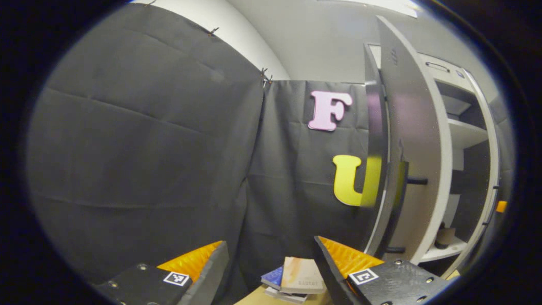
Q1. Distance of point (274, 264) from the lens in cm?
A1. Its depth is about 83.9 cm.

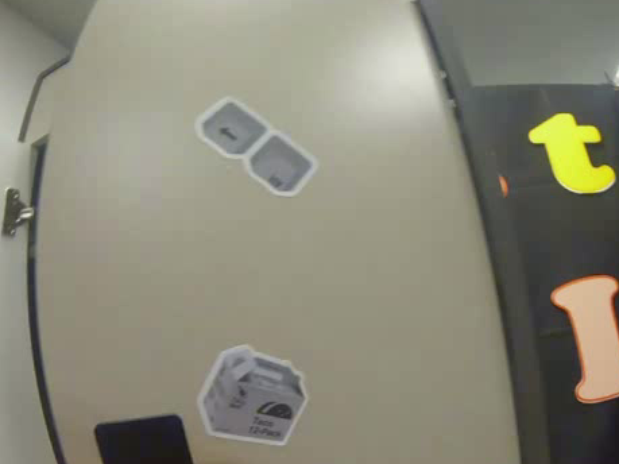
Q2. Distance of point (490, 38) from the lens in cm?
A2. Its depth is about 120.3 cm.

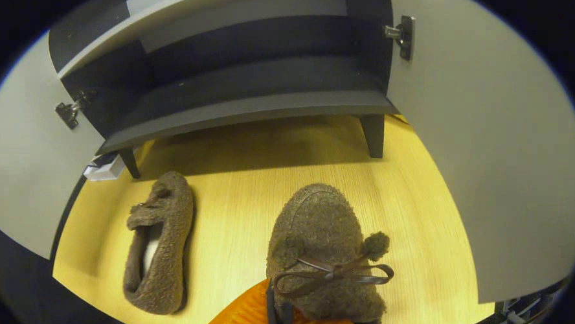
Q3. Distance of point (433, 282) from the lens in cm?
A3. Its depth is about 16.4 cm.

